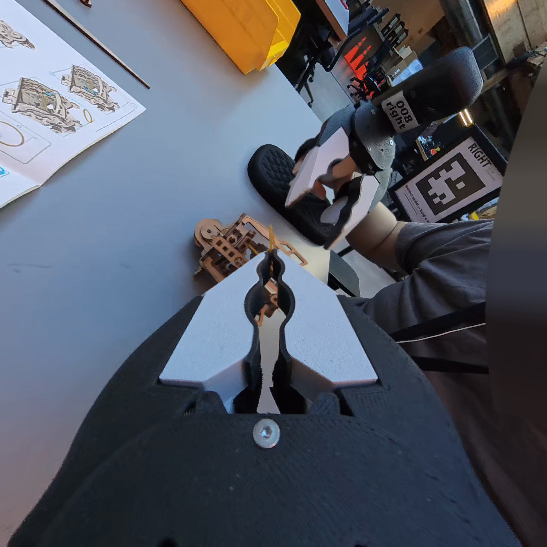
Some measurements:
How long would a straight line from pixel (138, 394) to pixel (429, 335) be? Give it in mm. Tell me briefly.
approx 329 mm
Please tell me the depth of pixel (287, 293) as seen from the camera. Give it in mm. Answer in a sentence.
I'd estimate 99 mm.
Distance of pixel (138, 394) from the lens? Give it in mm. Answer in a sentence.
It's roughly 62 mm from the lens.
